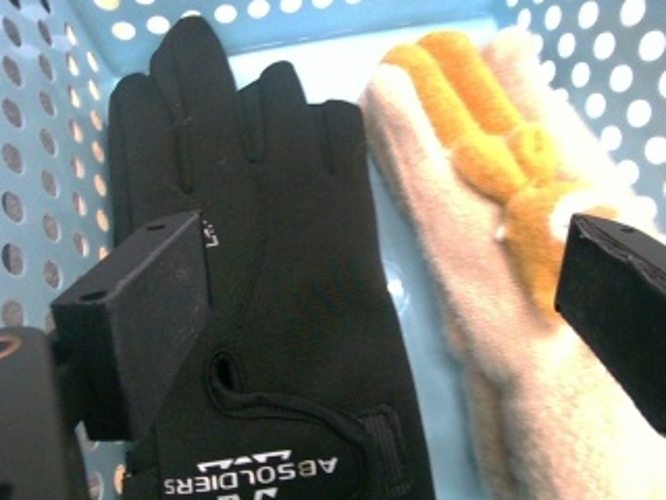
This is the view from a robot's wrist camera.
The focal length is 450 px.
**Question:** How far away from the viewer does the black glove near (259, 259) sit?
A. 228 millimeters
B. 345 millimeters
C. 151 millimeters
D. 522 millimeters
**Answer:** C. 151 millimeters

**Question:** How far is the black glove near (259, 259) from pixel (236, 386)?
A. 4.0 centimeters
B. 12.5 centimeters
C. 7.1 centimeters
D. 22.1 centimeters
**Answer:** A. 4.0 centimeters

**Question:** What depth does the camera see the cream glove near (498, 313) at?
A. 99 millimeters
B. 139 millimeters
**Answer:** B. 139 millimeters

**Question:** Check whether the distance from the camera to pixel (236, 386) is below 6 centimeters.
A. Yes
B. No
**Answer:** B. No

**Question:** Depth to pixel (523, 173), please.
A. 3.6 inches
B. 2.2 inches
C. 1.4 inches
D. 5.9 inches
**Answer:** D. 5.9 inches

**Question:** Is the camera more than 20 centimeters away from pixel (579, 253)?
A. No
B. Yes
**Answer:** A. No

